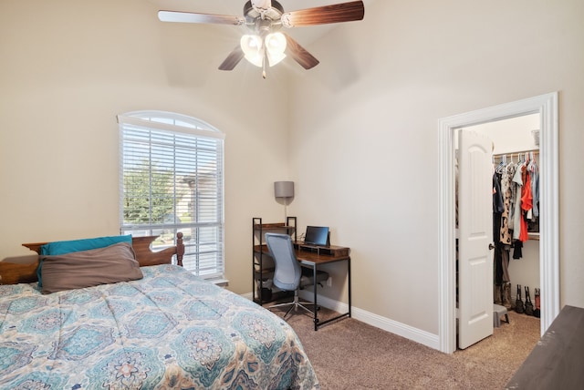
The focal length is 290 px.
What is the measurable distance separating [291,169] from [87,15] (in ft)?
9.30

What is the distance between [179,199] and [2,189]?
4.79ft

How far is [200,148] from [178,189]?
576 millimetres

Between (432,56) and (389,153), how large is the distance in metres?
0.95

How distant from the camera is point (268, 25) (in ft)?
6.72

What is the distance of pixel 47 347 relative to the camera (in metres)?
1.22

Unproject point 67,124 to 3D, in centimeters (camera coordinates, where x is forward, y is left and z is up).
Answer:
(267, 209, 66)

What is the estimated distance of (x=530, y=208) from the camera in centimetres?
325

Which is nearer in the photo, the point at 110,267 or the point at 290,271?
the point at 110,267

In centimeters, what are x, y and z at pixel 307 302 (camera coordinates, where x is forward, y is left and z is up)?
(384, -20, -145)

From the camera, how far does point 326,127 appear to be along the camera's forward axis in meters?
3.70

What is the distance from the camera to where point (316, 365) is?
7.70 feet

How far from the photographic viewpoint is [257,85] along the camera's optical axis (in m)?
3.99

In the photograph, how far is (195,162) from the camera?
137 inches

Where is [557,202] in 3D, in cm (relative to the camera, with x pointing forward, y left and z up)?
(193, -178, -5)

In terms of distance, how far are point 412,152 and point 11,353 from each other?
119 inches

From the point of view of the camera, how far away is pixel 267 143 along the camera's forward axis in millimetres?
4086

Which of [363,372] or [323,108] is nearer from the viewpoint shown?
[363,372]

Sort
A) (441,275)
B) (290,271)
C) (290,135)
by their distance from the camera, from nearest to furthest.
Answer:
(441,275) < (290,271) < (290,135)

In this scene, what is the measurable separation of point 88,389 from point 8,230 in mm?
2270

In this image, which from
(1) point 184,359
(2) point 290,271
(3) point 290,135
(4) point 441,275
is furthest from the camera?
(3) point 290,135

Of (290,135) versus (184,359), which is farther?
(290,135)

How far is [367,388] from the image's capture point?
2047 millimetres
